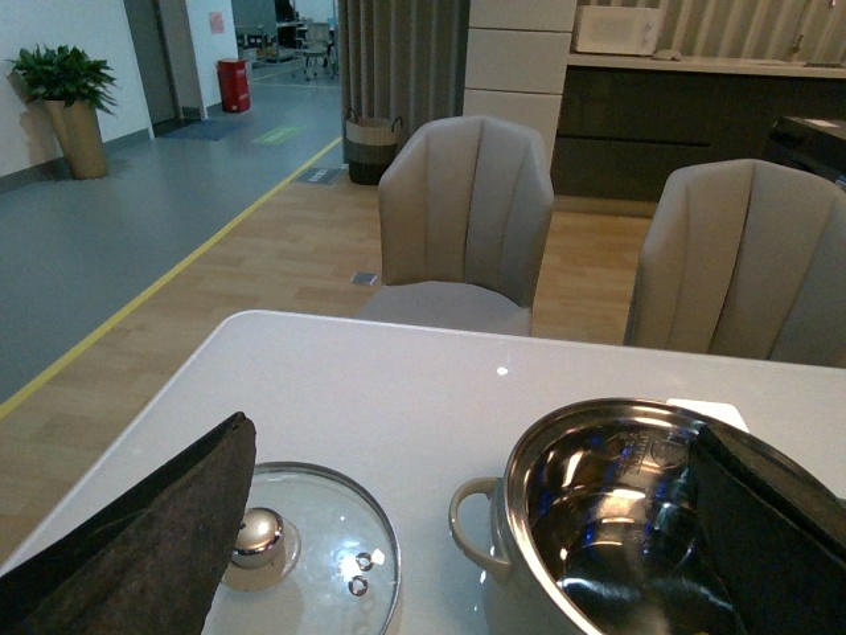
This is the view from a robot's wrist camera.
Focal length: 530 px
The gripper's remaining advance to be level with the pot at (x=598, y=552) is 0.199 metres.
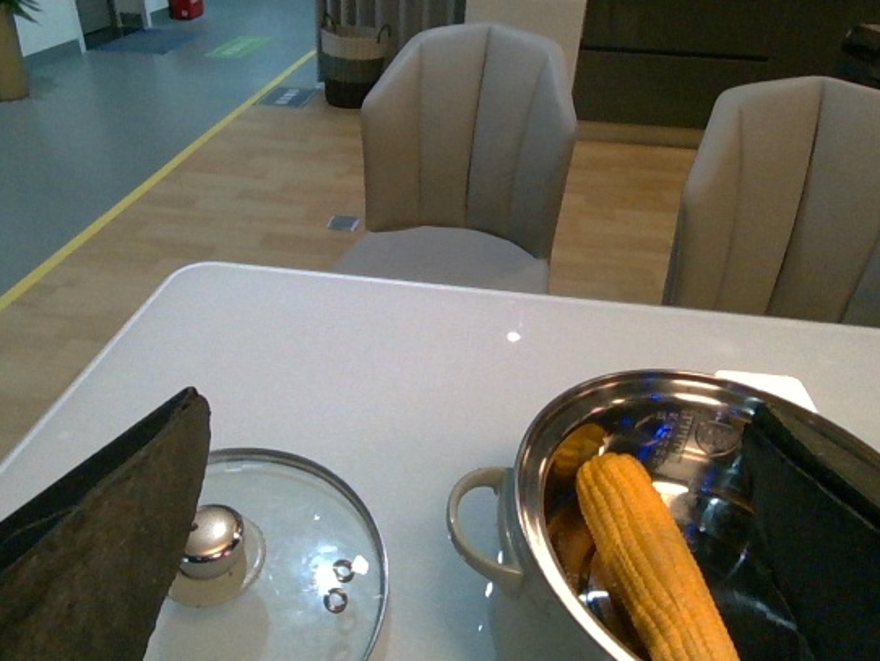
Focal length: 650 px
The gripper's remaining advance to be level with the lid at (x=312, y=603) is 0.196 metres.
